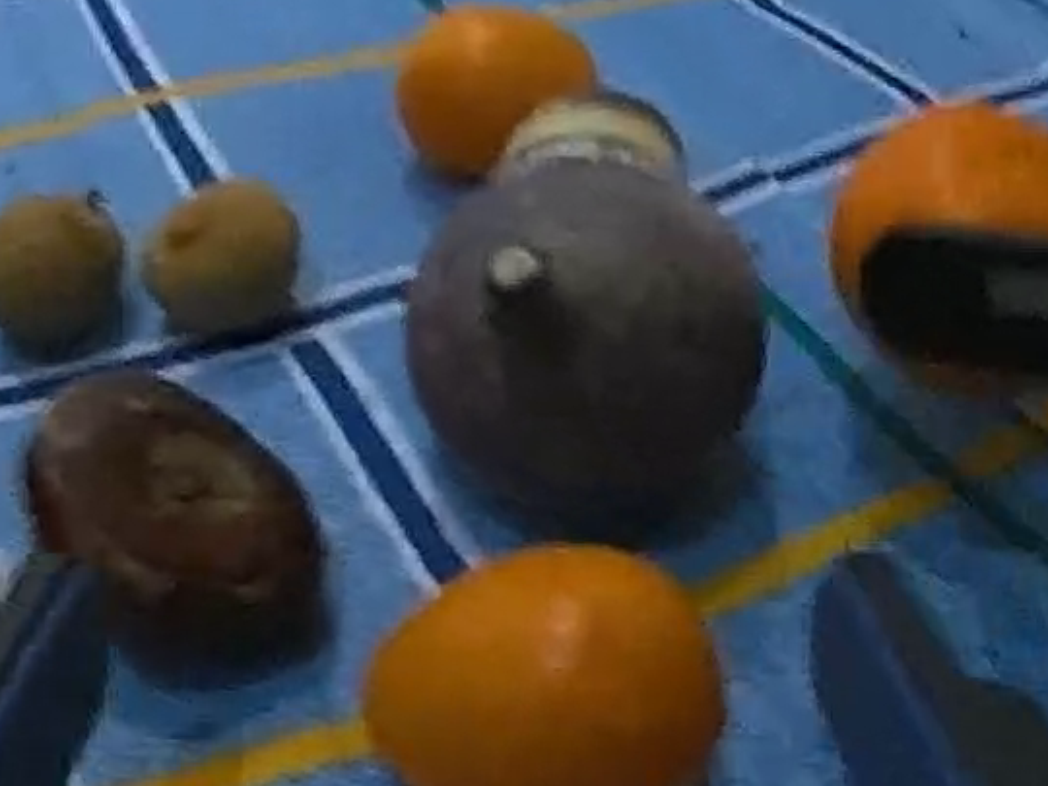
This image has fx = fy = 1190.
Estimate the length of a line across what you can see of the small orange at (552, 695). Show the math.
True size ≈ 3.8 cm
Endpoints: (387, 760), (711, 634)
Apparent size = √((711 − 387)² + (760 − 634)²) = 348 px
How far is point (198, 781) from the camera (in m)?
0.135
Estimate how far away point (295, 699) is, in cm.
14.5
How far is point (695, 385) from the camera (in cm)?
15.1
